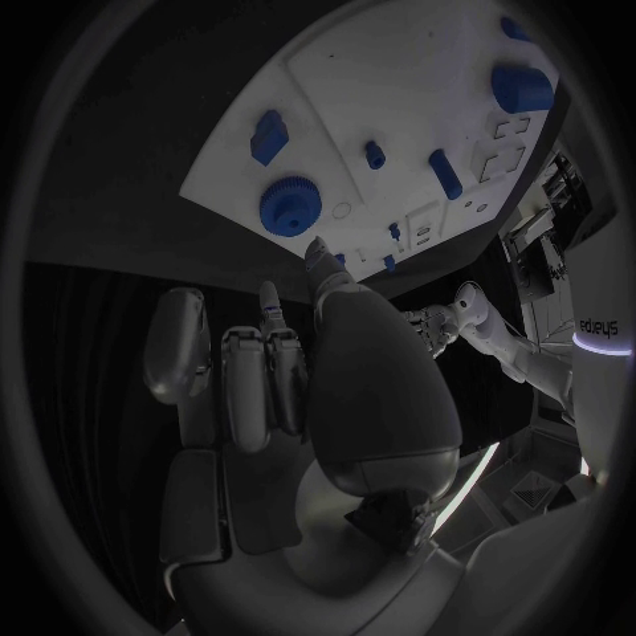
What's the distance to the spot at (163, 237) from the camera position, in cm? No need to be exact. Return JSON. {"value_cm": 15}
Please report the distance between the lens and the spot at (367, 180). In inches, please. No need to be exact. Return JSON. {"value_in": 6}
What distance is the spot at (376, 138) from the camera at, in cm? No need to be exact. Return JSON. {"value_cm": 11}
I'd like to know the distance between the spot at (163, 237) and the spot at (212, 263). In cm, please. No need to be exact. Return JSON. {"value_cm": 8}
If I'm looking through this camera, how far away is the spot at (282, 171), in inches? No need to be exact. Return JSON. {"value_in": 5}
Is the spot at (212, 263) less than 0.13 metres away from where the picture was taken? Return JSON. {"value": false}
